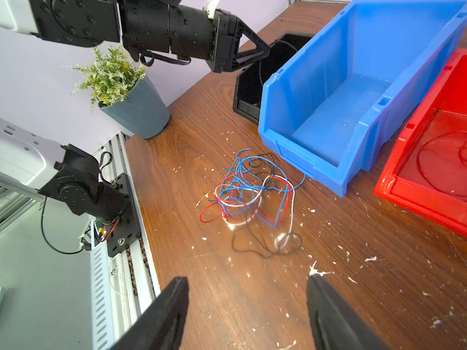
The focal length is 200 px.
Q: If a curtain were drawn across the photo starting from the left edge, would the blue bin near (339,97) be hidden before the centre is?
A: no
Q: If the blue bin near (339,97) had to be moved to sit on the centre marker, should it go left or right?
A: left
